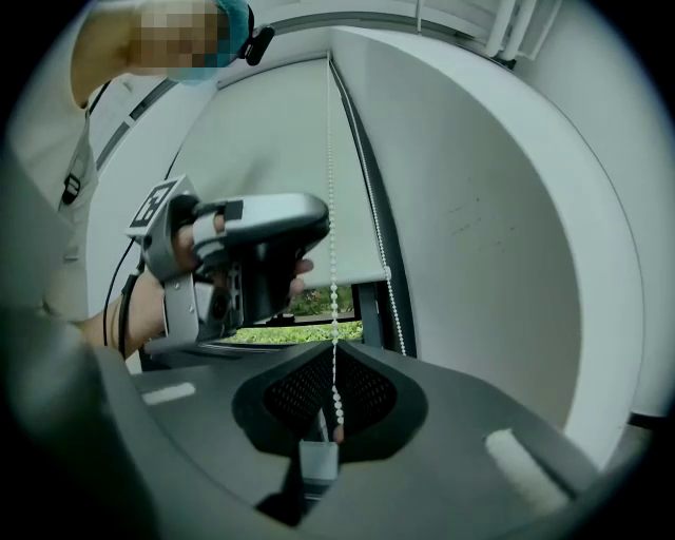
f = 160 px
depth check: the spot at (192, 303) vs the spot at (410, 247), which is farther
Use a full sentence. Between the spot at (410, 247) and the spot at (192, 303), the one that lies farther from the camera is the spot at (410, 247).
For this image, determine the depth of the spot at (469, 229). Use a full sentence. The image puts the spot at (469, 229) at a depth of 0.102 meters.
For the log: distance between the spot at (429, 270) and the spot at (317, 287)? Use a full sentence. The straight-line distance between the spot at (429, 270) and the spot at (317, 287) is 0.165 meters.
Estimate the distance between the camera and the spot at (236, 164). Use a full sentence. Along the camera's viewing axis, the spot at (236, 164) is 0.326 meters out.
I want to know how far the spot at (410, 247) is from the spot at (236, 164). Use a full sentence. Between the spot at (410, 247) and the spot at (236, 164), the distance is 0.449 meters.
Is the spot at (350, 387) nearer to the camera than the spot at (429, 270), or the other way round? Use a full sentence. Looking at the spot at (429, 270) and the spot at (350, 387), what sits nearer the lens is the spot at (350, 387).
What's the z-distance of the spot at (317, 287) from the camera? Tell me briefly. The spot at (317, 287) sits 0.253 meters from the camera.
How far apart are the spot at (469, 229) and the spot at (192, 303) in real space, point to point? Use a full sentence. Between the spot at (469, 229) and the spot at (192, 303), the distance is 0.214 meters.
